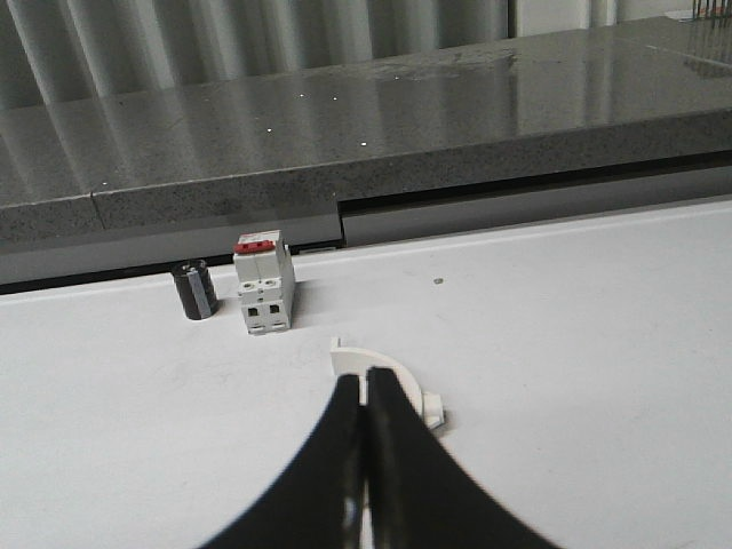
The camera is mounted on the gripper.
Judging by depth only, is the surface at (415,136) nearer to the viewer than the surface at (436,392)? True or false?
false
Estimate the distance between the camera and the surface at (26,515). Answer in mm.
The depth is 330 mm.
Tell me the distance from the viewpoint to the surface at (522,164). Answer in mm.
The surface at (522,164) sits about 531 mm away.
